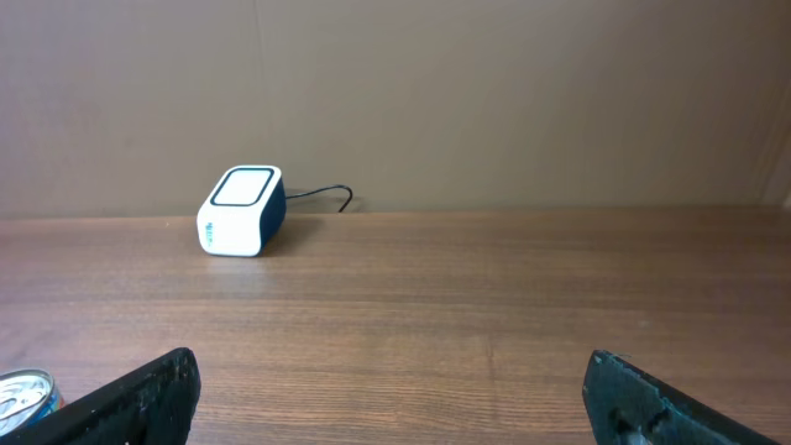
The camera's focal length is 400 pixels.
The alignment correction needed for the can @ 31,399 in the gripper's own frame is 26.3 cm to the left and 16.7 cm down.
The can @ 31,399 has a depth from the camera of 29.0 cm.
